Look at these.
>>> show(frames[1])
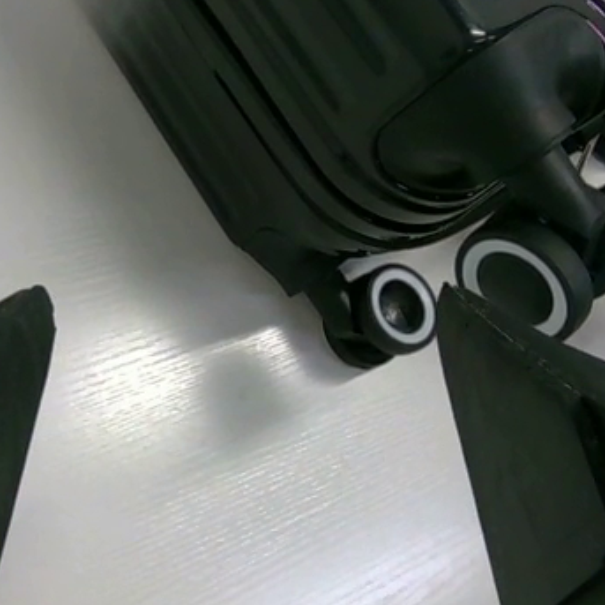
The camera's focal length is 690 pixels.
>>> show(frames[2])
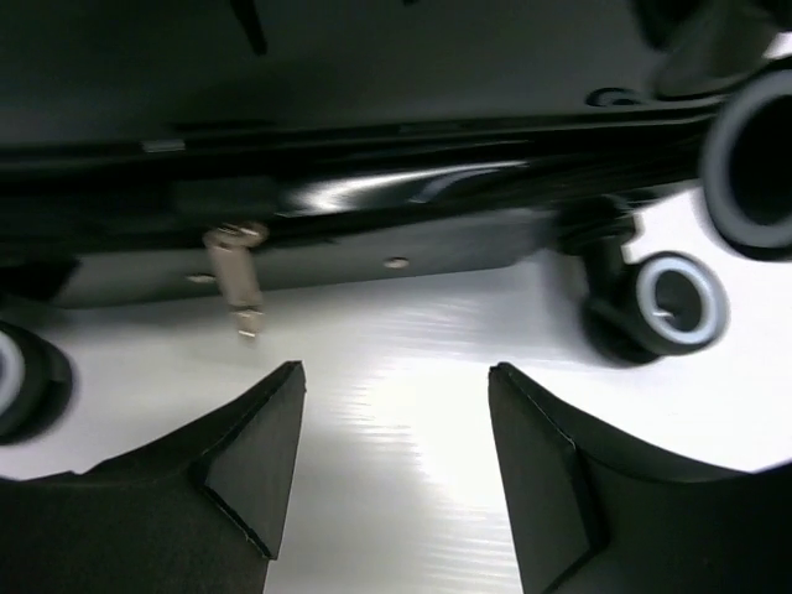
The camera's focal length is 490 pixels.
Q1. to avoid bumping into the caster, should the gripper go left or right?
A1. right

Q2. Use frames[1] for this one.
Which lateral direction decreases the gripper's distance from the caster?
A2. right

